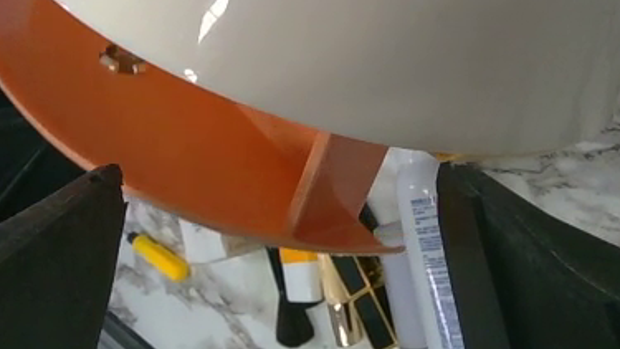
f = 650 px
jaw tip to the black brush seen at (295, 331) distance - 0.361 metres
